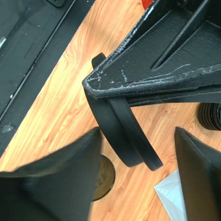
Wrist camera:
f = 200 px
Work out how far left or right the black lid at (x=126, y=136) is from the claw.
=> Estimate: 0.6cm to the left.
Depth of the black lid at (x=126, y=136) from the viewer?
=> The black lid at (x=126, y=136) sits about 10.7cm away.
